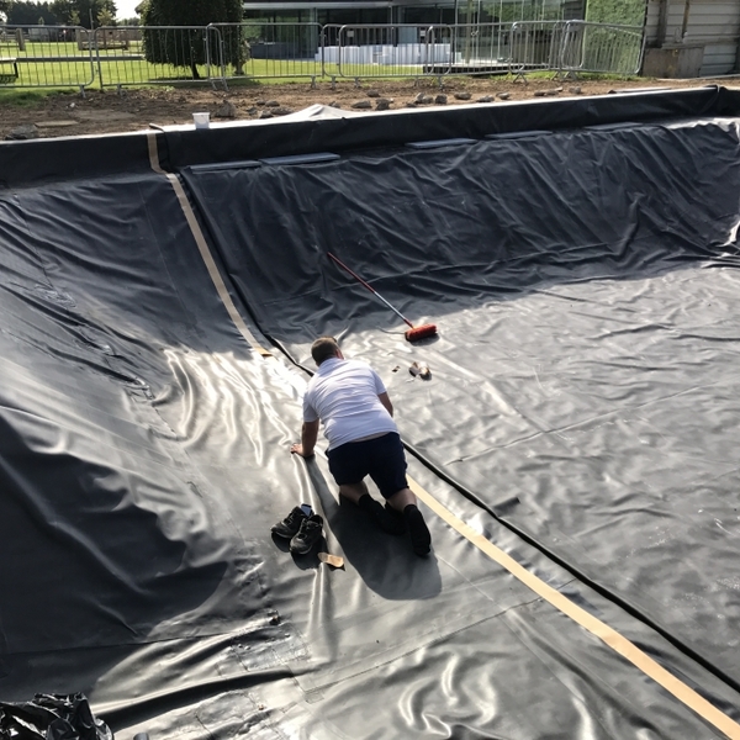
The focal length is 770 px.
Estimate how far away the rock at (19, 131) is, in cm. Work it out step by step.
Endpoints: (5, 136), (38, 132)
Actual size ≈ 34.6 cm
Size in the image = √((38 - 5)² + (136 - 132)²) = 33 px
Depth = focal length · actual size / size in the image = 770 · 34.6 / 33 = 807.3 cm
